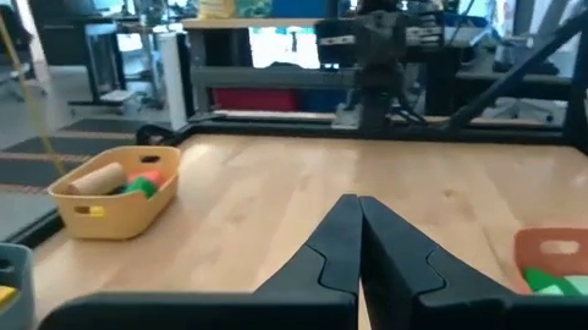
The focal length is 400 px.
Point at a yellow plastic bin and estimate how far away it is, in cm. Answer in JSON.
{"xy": [115, 207], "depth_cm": 41.3}
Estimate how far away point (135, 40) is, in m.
4.765
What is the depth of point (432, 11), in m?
0.562
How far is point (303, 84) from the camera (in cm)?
230.3
